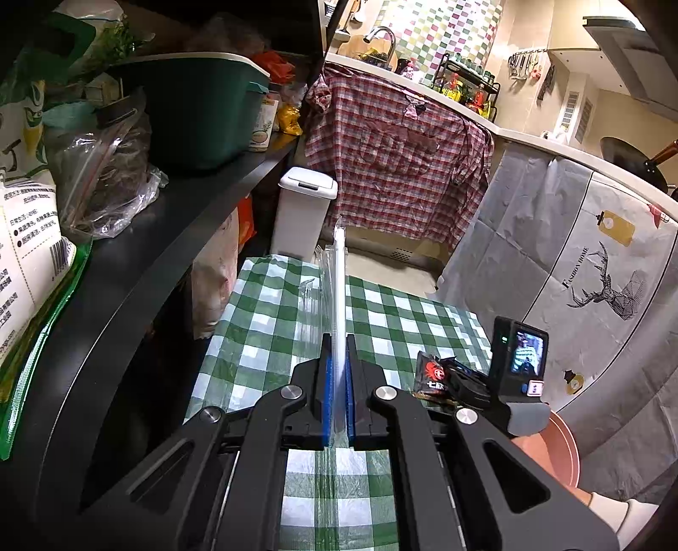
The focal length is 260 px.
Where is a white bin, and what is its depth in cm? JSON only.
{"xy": [307, 192], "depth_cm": 79.3}
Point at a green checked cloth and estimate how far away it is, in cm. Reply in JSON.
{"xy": [257, 313], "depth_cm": 34.9}
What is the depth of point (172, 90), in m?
0.199
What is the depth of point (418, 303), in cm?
49.5
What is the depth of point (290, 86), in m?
0.765
